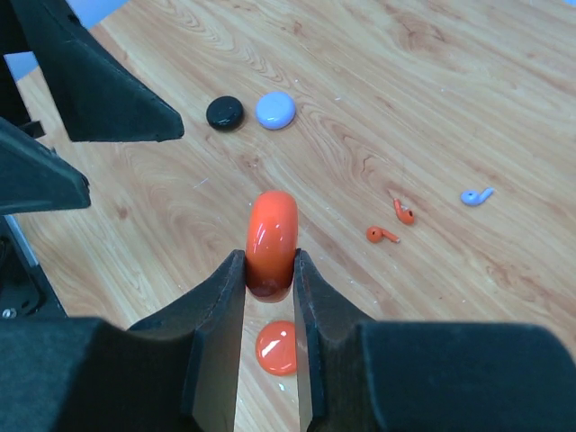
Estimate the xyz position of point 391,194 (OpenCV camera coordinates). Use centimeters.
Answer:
(11.6, -2.1, 38.2)

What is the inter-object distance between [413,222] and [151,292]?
0.960ft

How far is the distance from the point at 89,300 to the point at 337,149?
33.4 centimetres

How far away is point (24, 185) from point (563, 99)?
501 mm

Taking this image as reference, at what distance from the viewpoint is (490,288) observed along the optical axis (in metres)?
0.33

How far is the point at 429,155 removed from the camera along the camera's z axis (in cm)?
39.2

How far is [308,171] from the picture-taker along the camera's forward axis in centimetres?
41.0

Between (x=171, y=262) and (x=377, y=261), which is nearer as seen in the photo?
(x=377, y=261)

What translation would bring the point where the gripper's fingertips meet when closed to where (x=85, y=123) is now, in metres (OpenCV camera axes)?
(-0.109, -0.072, 0.052)

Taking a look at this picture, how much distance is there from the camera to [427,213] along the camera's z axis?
367 millimetres

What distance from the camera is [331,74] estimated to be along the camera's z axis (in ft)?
1.51

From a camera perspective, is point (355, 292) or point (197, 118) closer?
point (355, 292)

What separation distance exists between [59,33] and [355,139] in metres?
0.31

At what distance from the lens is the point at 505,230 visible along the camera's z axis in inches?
13.65

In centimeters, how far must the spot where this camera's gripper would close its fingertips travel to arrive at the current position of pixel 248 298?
22.8

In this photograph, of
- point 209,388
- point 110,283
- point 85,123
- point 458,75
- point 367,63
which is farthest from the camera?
point 367,63

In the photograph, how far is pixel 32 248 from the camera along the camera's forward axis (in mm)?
434

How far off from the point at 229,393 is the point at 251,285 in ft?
0.15

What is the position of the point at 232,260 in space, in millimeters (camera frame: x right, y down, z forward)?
(-20, 17, 131)

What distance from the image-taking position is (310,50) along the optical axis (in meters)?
0.48

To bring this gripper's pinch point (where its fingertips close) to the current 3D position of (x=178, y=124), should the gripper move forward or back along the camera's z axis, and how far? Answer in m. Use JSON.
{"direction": "forward", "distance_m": 0.040}

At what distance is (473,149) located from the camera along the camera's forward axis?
15.17 inches

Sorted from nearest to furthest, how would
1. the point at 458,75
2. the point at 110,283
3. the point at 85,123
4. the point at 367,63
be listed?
the point at 85,123
the point at 110,283
the point at 458,75
the point at 367,63

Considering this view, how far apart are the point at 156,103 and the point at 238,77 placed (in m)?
0.33

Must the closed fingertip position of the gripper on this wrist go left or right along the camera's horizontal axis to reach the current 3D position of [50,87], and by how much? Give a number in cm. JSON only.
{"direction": "left", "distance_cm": 12.5}

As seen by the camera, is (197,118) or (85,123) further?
(197,118)

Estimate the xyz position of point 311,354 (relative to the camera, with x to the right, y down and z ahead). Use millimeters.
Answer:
(5, 25, 61)
